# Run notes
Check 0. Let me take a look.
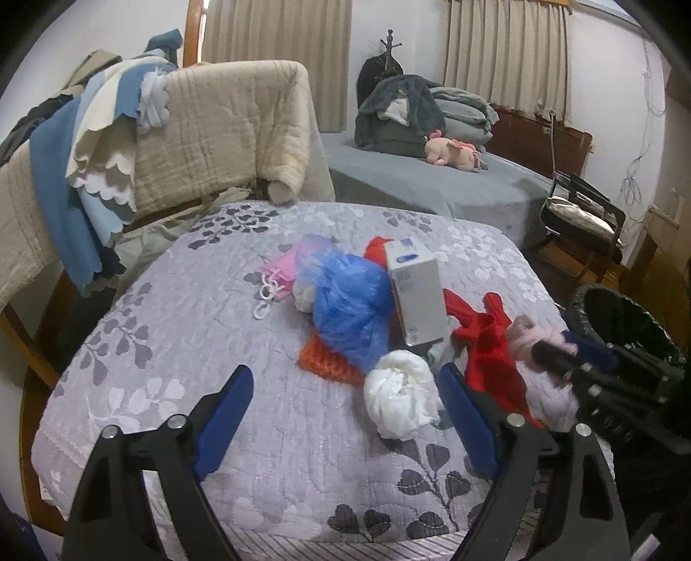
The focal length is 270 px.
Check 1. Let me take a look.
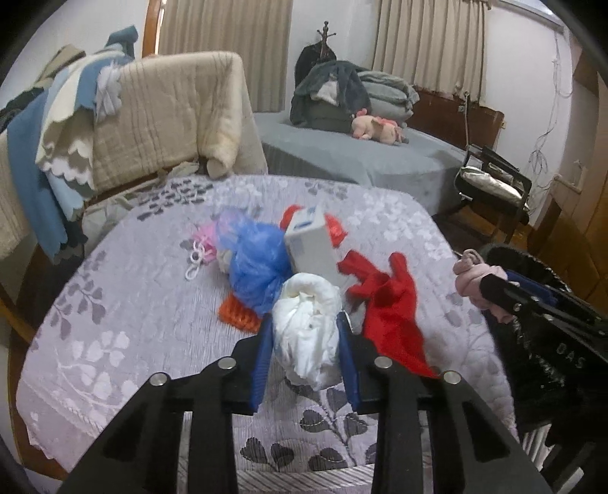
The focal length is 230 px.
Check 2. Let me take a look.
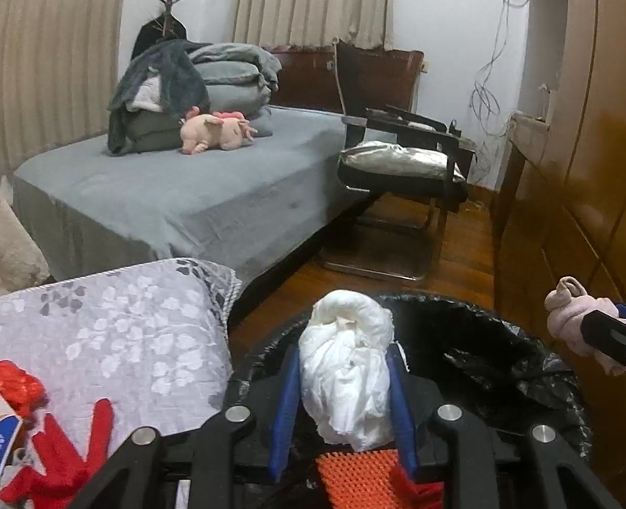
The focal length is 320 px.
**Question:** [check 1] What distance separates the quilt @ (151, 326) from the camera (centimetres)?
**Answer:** 18.8cm

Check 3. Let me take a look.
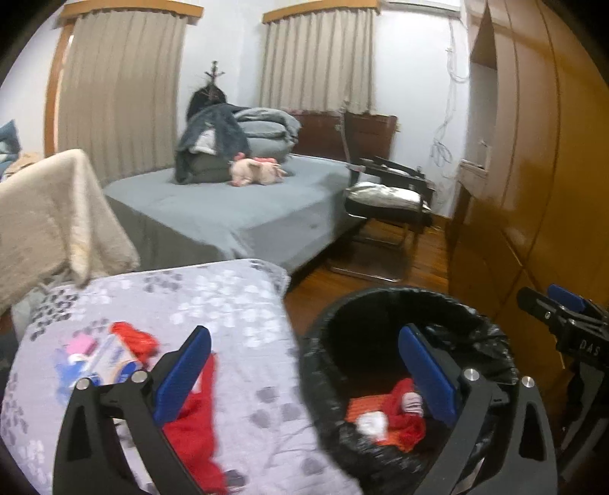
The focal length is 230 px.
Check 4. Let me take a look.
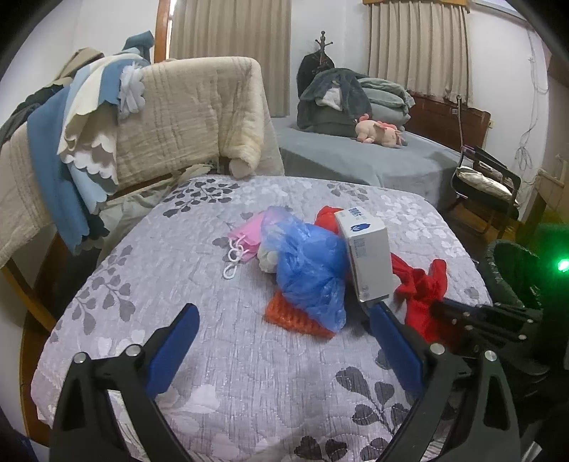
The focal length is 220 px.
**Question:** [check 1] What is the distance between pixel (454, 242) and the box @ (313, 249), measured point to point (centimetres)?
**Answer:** 144.9cm

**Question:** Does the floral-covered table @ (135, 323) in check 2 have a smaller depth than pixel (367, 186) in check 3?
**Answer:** Yes

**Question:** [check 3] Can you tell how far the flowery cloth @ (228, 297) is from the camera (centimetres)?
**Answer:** 38.1cm

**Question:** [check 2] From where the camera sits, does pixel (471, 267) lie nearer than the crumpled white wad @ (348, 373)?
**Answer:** No

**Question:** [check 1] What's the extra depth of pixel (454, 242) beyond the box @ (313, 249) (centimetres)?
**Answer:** 109.2cm

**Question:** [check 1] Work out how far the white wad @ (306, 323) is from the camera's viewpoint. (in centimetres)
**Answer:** 10.9cm

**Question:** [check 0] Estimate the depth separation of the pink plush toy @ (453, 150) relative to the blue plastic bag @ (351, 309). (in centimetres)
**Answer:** 91.4cm

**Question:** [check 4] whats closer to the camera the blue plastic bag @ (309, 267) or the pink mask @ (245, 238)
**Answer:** The blue plastic bag

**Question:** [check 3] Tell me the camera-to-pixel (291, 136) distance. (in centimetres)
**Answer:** 138.3cm

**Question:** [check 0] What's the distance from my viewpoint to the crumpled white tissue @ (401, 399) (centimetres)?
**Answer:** 14.7cm

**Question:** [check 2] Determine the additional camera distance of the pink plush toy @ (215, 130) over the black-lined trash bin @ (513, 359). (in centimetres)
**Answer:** 85.4cm

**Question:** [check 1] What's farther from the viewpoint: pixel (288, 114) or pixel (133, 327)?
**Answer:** Pixel (288, 114)

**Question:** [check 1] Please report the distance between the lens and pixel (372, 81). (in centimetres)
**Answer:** 115.2cm

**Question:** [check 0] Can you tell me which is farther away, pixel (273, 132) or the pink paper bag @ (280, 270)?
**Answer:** Pixel (273, 132)

